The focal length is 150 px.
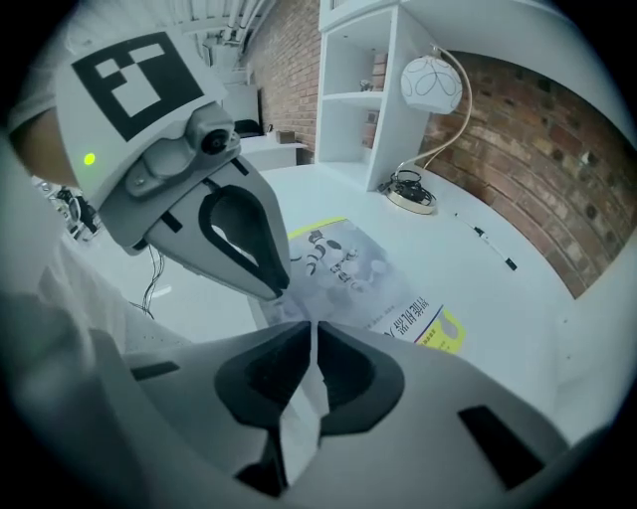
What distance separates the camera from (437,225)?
0.304 m

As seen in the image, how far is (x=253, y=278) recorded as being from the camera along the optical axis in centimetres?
10.2

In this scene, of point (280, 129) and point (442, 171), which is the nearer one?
point (442, 171)

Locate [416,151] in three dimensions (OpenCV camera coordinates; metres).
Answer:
(0.311, -0.306, 0.374)

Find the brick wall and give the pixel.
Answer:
(557,149)

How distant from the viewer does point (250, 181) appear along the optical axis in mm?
107

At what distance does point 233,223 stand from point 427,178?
548mm

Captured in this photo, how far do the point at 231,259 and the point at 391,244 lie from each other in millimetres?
244

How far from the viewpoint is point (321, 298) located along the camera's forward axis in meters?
0.165

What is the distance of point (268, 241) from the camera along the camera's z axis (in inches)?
4.74

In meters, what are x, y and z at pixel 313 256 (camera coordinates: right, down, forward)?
(-0.007, 0.012, 0.204)

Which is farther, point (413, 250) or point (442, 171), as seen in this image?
point (442, 171)

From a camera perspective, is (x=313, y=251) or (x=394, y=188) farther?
(x=394, y=188)

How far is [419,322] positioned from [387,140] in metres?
0.384

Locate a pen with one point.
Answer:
(493, 249)

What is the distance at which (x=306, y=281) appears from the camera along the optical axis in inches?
7.05

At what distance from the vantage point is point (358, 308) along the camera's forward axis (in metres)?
0.157

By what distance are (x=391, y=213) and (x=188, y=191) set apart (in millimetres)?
355

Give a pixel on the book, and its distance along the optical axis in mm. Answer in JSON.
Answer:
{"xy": [358, 268], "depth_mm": 192}

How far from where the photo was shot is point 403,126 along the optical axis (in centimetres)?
28.6

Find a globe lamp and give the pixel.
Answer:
[431, 84]
